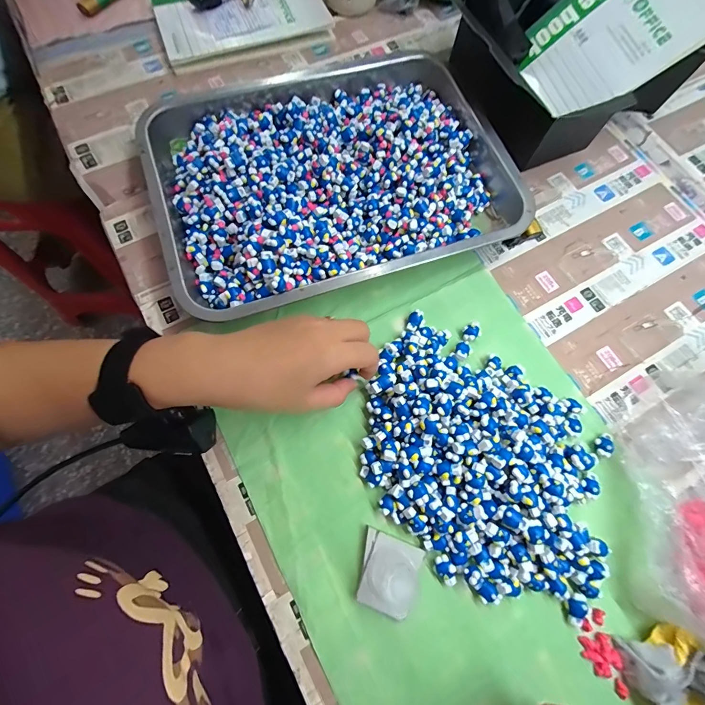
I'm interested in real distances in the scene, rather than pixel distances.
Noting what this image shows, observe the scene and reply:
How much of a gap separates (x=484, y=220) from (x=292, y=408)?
29.4 cm

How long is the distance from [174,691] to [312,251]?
0.285 m

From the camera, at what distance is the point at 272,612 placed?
26.3 cm

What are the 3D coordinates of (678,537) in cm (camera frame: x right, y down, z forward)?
(24.2, 13.7, 26.4)

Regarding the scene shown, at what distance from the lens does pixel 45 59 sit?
1.418ft

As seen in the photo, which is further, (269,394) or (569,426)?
(569,426)

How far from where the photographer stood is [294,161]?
13.89 inches

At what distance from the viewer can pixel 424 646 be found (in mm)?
259

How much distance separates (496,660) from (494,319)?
0.275m

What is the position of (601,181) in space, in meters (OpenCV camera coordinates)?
(0.290, -0.200, 0.415)

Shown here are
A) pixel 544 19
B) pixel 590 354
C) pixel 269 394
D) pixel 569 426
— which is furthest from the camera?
pixel 544 19

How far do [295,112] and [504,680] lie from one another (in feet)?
1.708

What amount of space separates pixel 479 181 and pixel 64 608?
0.453 meters

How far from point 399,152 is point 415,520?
0.349 m

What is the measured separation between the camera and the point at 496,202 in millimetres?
385

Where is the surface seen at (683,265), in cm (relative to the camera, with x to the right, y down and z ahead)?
(35.6, -9.4, 38.3)

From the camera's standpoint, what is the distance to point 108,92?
1.328 ft

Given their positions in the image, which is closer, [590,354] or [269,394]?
[269,394]

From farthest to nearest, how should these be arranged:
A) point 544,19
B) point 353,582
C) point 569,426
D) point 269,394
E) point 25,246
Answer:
point 25,246, point 544,19, point 569,426, point 353,582, point 269,394

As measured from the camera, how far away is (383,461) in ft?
0.930

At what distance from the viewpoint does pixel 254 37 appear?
0.419 m

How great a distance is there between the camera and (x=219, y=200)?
0.335 metres

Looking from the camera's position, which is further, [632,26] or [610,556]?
[632,26]
